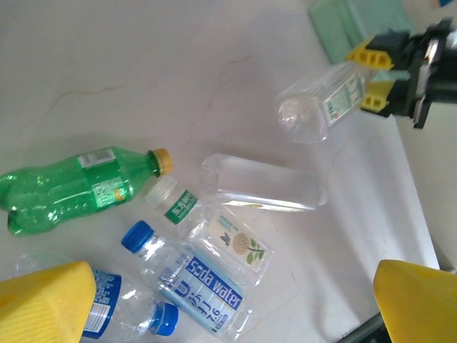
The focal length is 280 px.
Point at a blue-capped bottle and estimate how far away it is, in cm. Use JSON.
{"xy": [175, 268], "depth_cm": 28.4}
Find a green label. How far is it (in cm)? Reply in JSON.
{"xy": [178, 211], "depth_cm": 31.4}
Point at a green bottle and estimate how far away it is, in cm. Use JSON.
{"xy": [41, 196], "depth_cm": 23.8}
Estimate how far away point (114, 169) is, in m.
0.268
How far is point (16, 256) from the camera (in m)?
0.263
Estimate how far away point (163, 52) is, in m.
0.394
